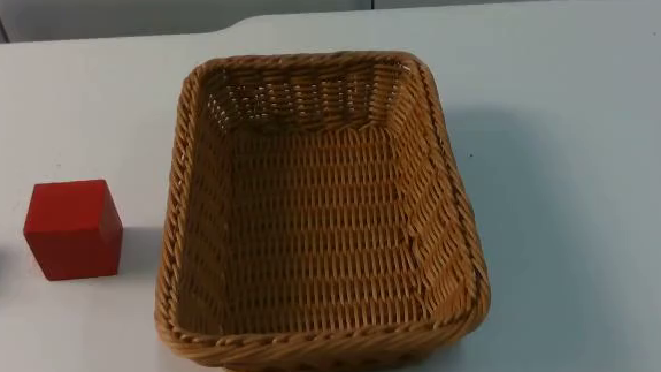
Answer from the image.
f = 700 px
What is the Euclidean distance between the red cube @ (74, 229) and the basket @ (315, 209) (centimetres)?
Roughly 17.8 centimeters.

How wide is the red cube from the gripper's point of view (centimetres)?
Something like 6.9 centimeters.

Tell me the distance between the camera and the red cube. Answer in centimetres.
The depth is 47.8 centimeters.

